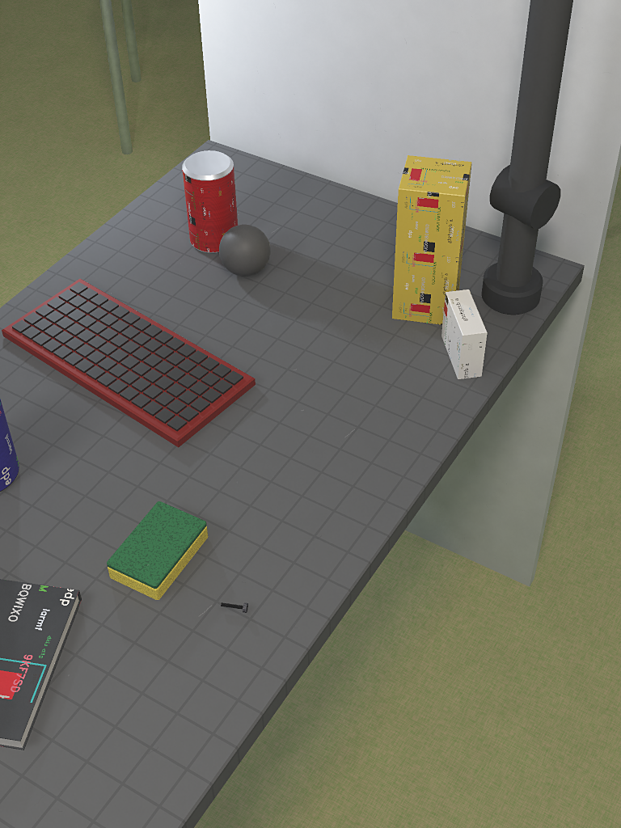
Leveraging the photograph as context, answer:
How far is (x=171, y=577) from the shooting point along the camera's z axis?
1.137 m

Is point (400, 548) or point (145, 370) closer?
point (145, 370)

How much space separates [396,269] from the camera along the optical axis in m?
1.371

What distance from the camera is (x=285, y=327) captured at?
1.419 meters

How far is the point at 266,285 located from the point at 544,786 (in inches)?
35.18

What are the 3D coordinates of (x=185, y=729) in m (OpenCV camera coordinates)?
(-0.113, 0.285, 1.030)

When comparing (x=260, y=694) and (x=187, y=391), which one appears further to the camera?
(x=187, y=391)

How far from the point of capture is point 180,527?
1162mm

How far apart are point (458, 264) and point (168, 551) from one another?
1.641 feet

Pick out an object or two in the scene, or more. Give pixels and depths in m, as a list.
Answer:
- box (463,334): 1.299 m
- sponge (158,550): 1.142 m

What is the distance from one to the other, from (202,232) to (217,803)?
2.847ft

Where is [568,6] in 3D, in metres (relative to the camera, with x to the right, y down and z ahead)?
(0.263, -0.415, 1.160)

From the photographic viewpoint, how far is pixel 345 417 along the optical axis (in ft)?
4.285

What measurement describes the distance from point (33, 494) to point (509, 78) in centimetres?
76.1

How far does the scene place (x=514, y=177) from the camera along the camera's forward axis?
1.311 metres

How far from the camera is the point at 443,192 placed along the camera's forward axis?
128.5 centimetres

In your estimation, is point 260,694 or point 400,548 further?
point 400,548

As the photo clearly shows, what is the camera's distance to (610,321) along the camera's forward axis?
252.2 cm
